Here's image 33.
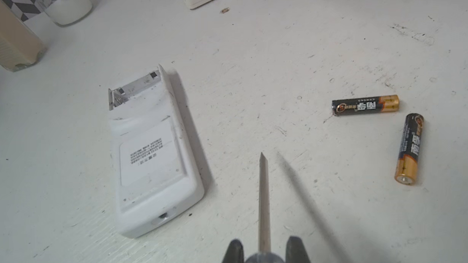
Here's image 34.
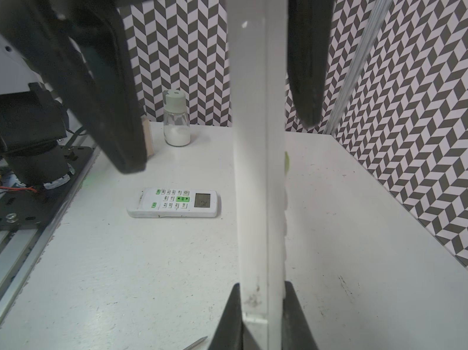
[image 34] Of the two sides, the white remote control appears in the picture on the left.
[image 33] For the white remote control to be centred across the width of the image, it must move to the right.
